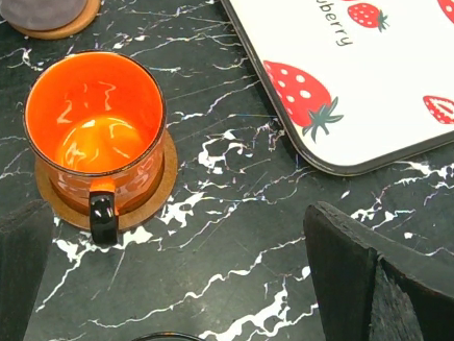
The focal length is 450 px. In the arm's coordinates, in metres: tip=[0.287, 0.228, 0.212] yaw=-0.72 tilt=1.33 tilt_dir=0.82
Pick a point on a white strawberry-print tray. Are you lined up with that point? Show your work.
White strawberry-print tray: at (396, 72)
Going straight down, the gripper lands at: (160, 303)
Offset right in the image ≈ 0.218 m
Offset up in the image ≈ 0.208 m
Image right, in the arm's axes = (cos(yaw), sin(yaw)) = (cos(-0.72), sin(-0.72)) = (0.752, -0.659)
Image up, in the arm's axes = (-sin(yaw), cos(yaw)) = (0.659, 0.752)
Move = offset right * image right + offset up * image up = 0.218 * (0.752, -0.659) + 0.208 * (0.659, 0.752) = (0.301, 0.013) m
New position = tip + move = (0.287, 0.228) + (0.301, 0.013) = (0.588, 0.241) m
Distance to move = sqrt(0.301^2 + 0.013^2) = 0.301 m
Lined up (within 0.02 m)? 0.301 >= 0.02, so no
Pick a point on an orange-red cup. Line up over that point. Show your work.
Orange-red cup: at (96, 103)
Going straight down, the gripper lands at: (160, 303)
Offset right in the image ≈ -0.051 m
Offset up in the image ≈ 0.136 m
Image right, in the arm's axes = (cos(yaw), sin(yaw)) = (cos(-0.72), sin(-0.72)) = (0.752, -0.659)
Image up, in the arm's axes = (-sin(yaw), cos(yaw)) = (0.659, 0.752)
Move = offset right * image right + offset up * image up = -0.051 * (0.752, -0.659) + 0.136 * (0.659, 0.752) = (0.051, 0.136) m
New position = tip + move = (0.287, 0.228) + (0.051, 0.136) = (0.338, 0.364) m
Distance to move = sqrt(0.051^2 + 0.136^2) = 0.145 m
Lined up to begin with (within 0.02 m)? 0.145 >= 0.02, so no
